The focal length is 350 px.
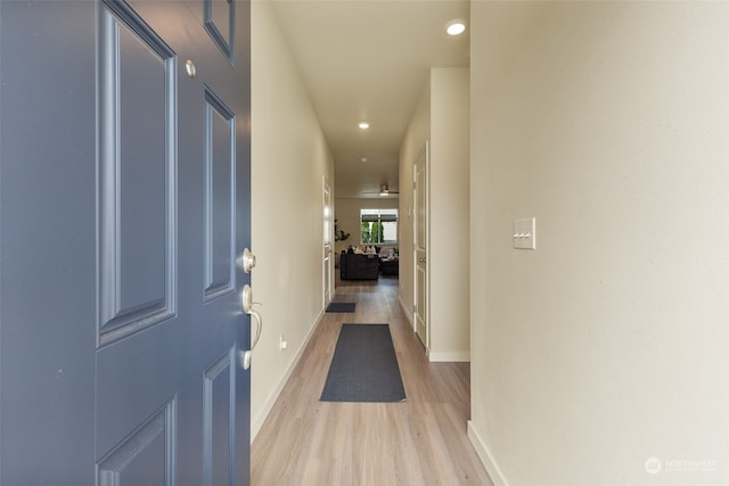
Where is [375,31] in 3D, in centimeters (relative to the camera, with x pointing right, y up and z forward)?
(8, 155, 253)

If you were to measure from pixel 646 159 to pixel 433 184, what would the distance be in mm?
2385

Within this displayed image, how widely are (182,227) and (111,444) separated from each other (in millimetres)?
379

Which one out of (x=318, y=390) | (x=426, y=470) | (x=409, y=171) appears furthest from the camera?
(x=409, y=171)

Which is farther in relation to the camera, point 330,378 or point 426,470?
point 330,378

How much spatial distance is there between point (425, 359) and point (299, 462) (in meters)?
1.71

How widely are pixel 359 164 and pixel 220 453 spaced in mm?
6785

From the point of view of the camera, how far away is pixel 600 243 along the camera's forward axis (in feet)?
2.94

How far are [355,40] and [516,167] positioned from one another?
1.93 meters

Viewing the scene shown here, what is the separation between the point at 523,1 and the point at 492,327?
1.31 metres

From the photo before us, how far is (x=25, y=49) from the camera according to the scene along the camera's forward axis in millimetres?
369

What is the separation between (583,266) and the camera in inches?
37.9

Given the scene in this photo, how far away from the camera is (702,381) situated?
649 mm

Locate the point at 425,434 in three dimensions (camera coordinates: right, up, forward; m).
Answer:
(0.34, -1.07, 1.93)

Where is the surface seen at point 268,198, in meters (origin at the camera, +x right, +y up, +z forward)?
(-0.60, 0.28, 2.16)

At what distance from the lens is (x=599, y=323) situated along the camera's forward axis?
902 mm

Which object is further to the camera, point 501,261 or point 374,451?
point 374,451

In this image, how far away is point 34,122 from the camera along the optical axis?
38cm

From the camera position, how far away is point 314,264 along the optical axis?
4207mm

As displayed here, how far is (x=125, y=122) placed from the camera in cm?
53

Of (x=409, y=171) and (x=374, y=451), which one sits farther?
(x=409, y=171)

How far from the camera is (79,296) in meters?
0.44

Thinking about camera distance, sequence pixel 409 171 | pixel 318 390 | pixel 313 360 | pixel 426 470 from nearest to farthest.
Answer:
pixel 426 470 < pixel 318 390 < pixel 313 360 < pixel 409 171
